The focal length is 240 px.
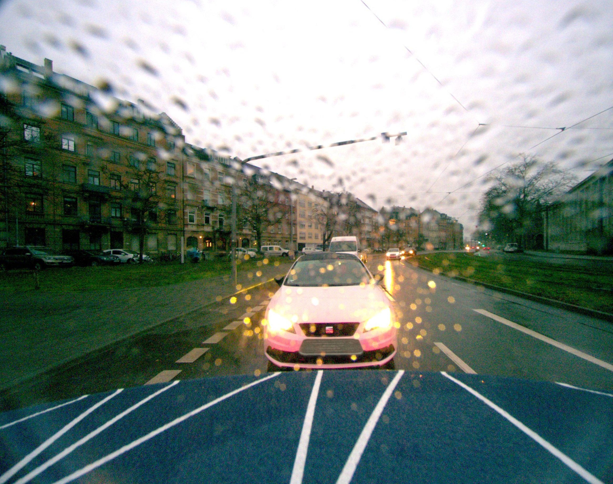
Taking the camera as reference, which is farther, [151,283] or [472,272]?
[472,272]

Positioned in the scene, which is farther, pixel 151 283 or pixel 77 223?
pixel 77 223

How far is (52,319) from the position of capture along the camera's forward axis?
5936 millimetres

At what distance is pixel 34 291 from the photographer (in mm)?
8989

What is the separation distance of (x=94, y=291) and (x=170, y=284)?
245 cm

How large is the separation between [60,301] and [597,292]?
54.4 feet

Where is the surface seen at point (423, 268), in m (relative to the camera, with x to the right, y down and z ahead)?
(7.91, 1.77, 15.58)

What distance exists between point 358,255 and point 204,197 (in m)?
33.1

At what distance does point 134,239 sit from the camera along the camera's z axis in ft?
108

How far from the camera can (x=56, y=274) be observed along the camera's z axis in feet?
49.9

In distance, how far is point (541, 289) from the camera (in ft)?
24.6

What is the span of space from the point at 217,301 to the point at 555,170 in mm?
54085

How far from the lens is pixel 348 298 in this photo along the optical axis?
3.42 m

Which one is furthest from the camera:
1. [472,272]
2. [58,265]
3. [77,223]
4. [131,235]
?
[131,235]

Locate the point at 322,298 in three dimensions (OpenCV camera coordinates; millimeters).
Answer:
(250, 851, 3531)

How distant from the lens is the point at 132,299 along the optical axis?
796cm

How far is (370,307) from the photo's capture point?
312 centimetres

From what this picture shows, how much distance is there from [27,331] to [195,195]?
122 feet

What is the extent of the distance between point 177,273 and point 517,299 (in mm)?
16739

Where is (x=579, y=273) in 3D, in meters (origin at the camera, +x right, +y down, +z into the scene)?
(13.79, 1.58, 11.13)

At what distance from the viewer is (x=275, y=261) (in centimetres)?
2758

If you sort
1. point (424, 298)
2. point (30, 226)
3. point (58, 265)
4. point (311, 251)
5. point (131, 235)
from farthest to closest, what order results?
point (311, 251) > point (131, 235) > point (30, 226) > point (58, 265) > point (424, 298)

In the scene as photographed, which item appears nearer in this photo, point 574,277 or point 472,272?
point 574,277
